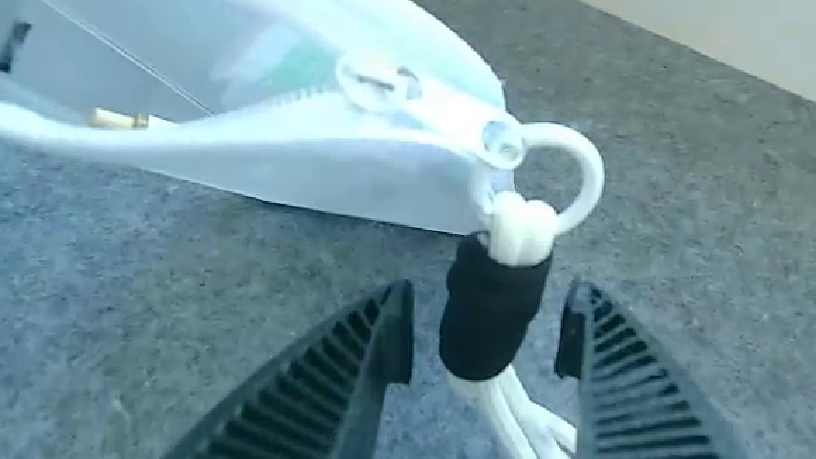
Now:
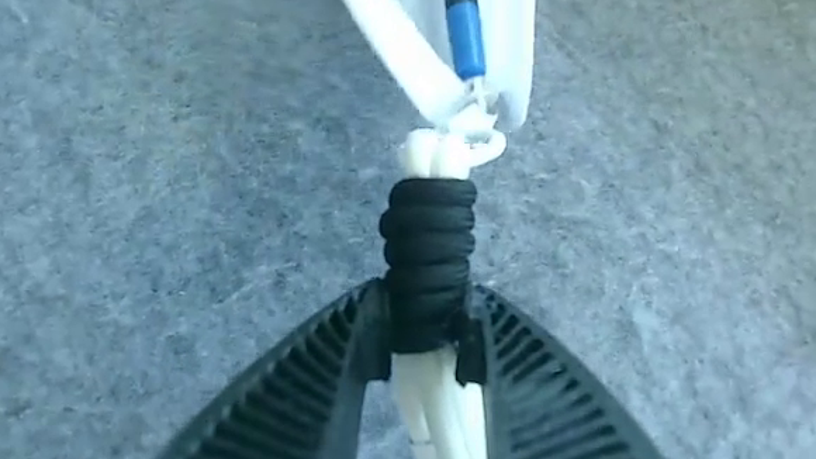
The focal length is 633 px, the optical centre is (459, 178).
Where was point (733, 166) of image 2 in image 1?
out of view
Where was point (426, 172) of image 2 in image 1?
moved
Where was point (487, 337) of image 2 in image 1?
on the gripper
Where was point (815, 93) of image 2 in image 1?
out of view
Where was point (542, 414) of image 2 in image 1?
on the gripper
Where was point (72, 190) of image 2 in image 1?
out of view
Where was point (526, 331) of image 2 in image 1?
on the gripper
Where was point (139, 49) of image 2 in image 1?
out of view
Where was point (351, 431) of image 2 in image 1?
on the gripper
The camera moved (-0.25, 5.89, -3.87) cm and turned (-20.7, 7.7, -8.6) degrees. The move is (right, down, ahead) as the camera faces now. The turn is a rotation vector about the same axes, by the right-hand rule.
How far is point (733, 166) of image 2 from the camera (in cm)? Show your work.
In image 1: out of view, so can't triangulate
Depth by eye ≈ 29.1 cm
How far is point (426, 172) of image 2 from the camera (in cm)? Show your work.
In image 1: it moved, so can't triangulate
Depth by eye ≈ 13.7 cm
